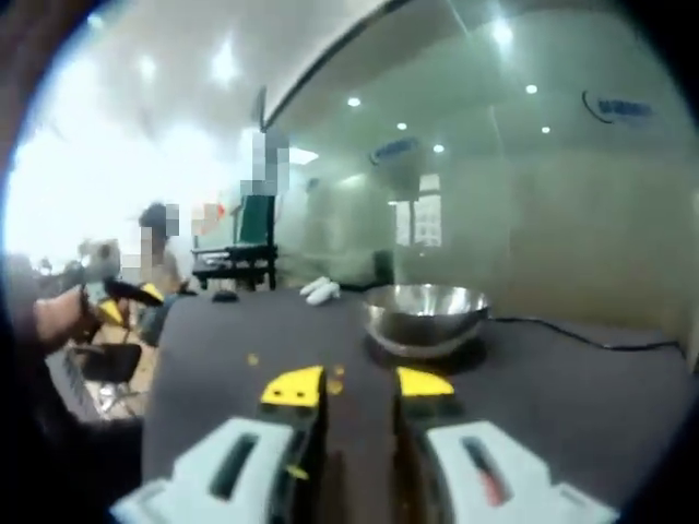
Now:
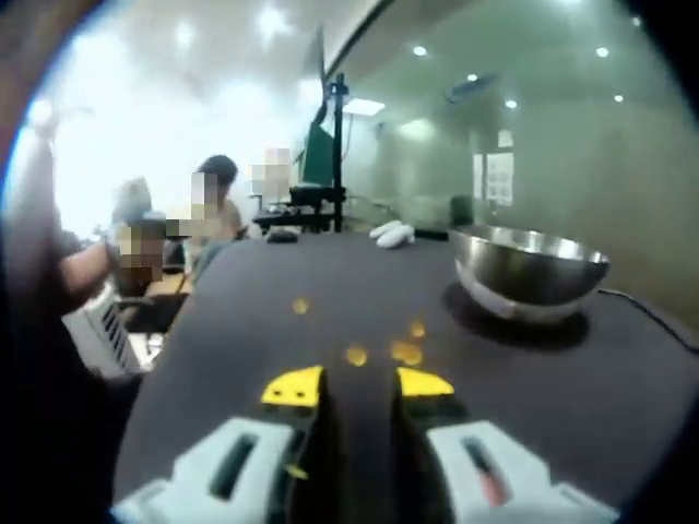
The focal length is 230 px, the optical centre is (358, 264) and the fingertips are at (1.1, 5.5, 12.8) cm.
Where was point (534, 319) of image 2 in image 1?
[423, 355]
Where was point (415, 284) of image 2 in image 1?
[338, 336]
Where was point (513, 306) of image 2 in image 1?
[406, 349]
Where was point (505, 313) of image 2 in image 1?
[403, 354]
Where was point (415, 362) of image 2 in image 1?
[337, 392]
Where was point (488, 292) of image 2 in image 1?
[388, 341]
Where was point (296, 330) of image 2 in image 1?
[249, 378]
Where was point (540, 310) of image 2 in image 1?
[427, 349]
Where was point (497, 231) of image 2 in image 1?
[397, 291]
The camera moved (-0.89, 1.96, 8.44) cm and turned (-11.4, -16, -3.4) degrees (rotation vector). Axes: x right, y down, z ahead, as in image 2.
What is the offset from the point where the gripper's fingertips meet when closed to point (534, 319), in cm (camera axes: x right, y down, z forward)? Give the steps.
Same point in image 1: (423, 355)
Lens distortion: too large to triangulate
Depth by eye ~ 15.9 cm
Right of the camera ~ 15.9 cm
Down from the camera ~ 5.0 cm
Offset = (right, down, depth) - fingertips = (15.9, 5.0, 15.9) - (1.1, 5.5, 12.8) = (14.8, -0.5, 3.1) cm
Is that point where the fingertips would close? no
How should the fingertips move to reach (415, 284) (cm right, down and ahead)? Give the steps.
Same point in image 1: (338, 336)
Lens distortion: too large to triangulate
Depth by eye ~ 33.0 cm
Right of the camera = (x - centre x) * depth / focal length = (415 - 358) * 33.0 / 230 = 8.2 cm
Down from the camera = (y - centre y) * depth / focal length = (284 - 264) * 33.0 / 230 = 2.9 cm
Offset = (right, down, depth) - fingertips = (8.2, 2.9, 33.0) - (1.1, 5.5, 12.8) = (7.1, -2.6, 20.2) cm
Is that point where the fingertips would close? no
